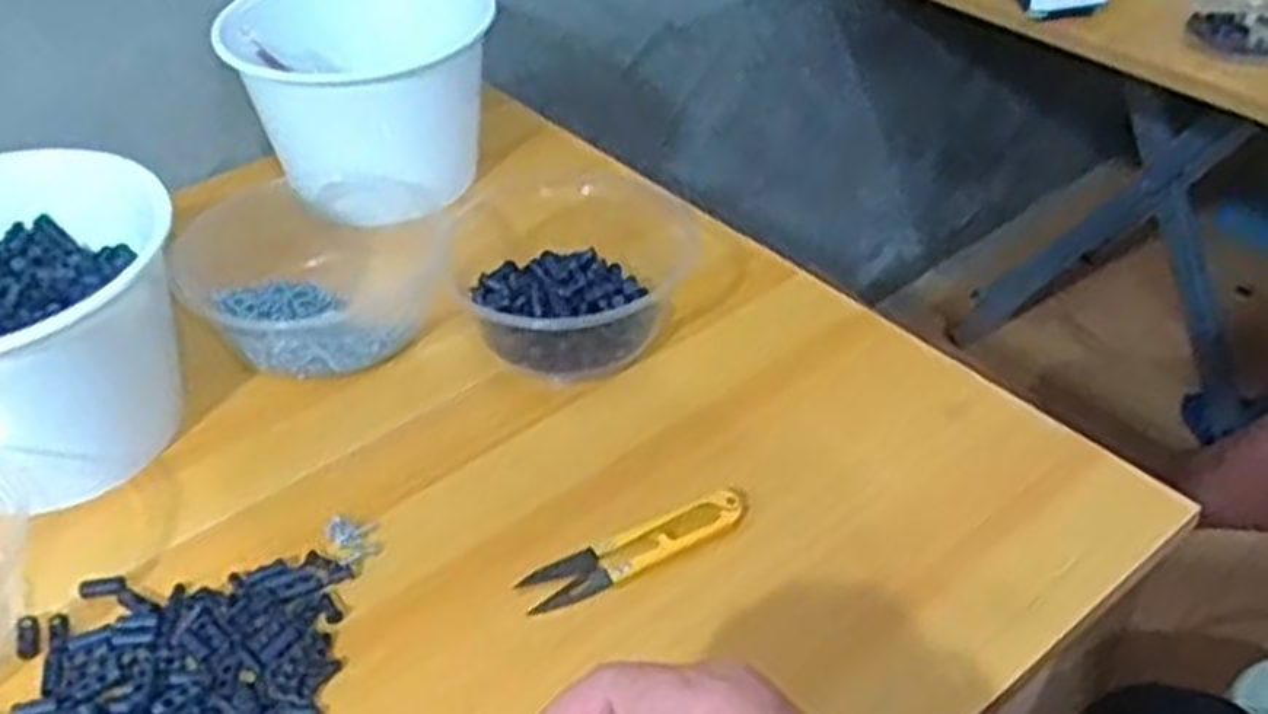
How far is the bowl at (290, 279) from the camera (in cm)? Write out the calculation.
Edges: (169, 275), (440, 275)
Actual span ~ 15.1 cm
Span in pixels = 440 - 169 = 271 px
Focal length ~ 1160 px
Depth = focal length * actual span / span in pixels = 1160 * 15.1 / 271 = 64.6 cm
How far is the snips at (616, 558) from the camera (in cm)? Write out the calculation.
Edges: (514, 589), (740, 490)
Actual span ~ 10.9 cm
Span in pixels = sqrt((740 - 514)**2 + (589 - 490)**2) = 247 px
Depth = focal length * actual span / span in pixels = 1160 * 10.9 / 247 = 51.2 cm
